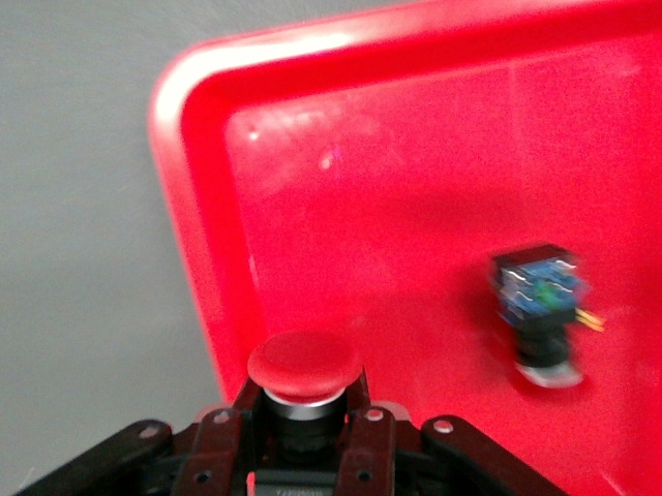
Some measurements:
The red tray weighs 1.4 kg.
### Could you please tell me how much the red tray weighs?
The red tray weighs 1.4 kg.

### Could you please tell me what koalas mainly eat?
Eucalyptus leaves

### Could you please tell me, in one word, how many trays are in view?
One

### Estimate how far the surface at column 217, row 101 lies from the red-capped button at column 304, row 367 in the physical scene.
It comes to 13.1 cm.

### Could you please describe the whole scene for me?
A black gripper holds a part with a round red cap and a silver ring near the bottom of the view. Behind it is a shiny red tray on a plain grey surface. A blurry black part with a blue section and a pale end is over on the right, against the tray.

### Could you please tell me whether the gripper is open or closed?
The gripper is closed around the part it is holding.

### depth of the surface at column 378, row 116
The camera is 20.0 cm from the surface at column 378, row 116.

